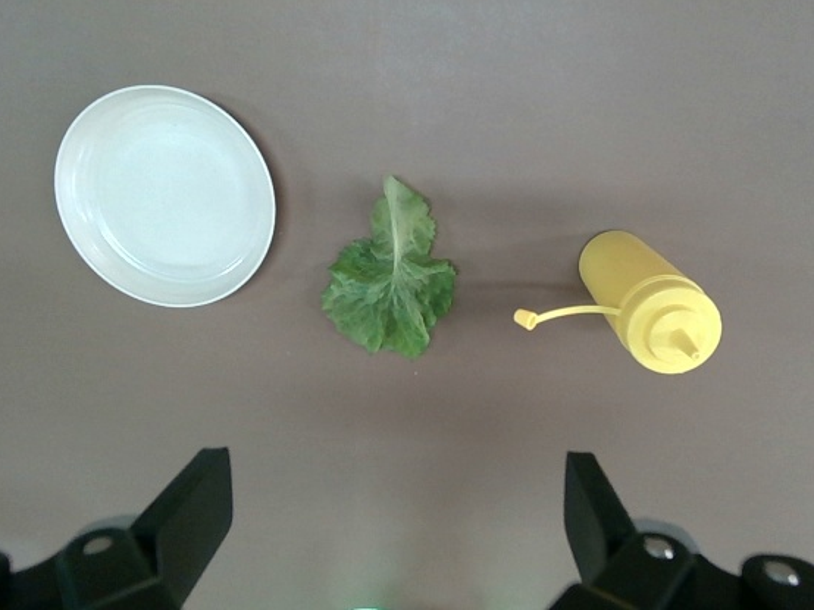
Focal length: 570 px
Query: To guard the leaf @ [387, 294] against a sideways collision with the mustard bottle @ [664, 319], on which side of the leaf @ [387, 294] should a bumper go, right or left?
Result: Right.
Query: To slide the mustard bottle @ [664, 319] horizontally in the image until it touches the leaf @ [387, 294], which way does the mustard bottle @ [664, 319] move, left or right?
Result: Left.
